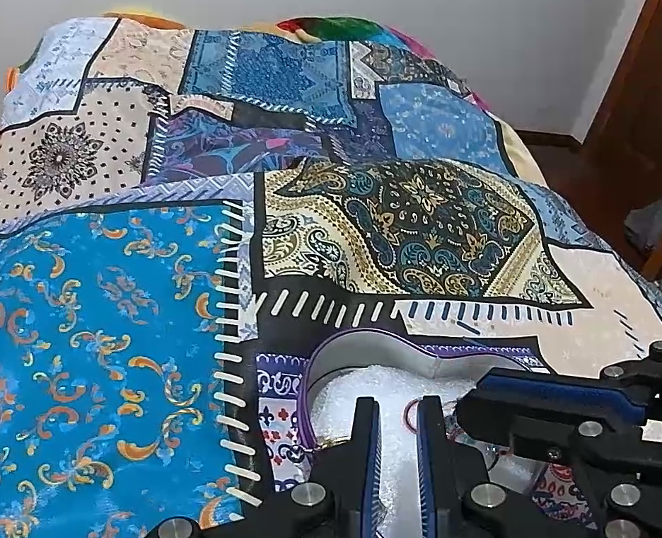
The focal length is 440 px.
Q: Is point <49, 429> less than 20 centimetres out from the lens?
A: Yes
Q: Can you tell how far point <46, 265> is from the camera?
A: 20.3 centimetres
Q: Please identify which of point <247, 504> and point <187, 355> is nearest the camera.
A: Point <247, 504>
Q: Estimate, in the real 3D scene, the distance from point <46, 265> to point <247, 504>.
A: 16.7 centimetres
Q: What's the range from the camera to point <581, 136>?
A: 194.1 centimetres
Q: Which is at less depth: point <46, 401> or point <143, 162>?
A: Point <46, 401>
